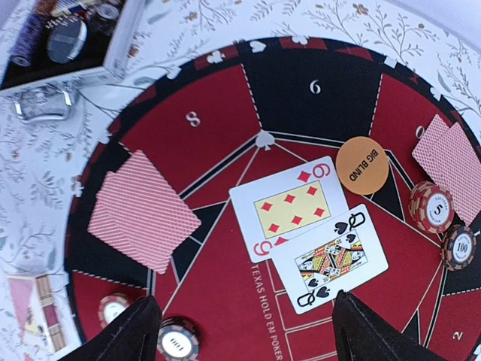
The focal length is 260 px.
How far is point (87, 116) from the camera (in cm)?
23.1
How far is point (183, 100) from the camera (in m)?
0.219
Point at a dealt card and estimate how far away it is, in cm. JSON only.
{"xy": [278, 207], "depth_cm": 20.1}
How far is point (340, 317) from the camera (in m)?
0.091
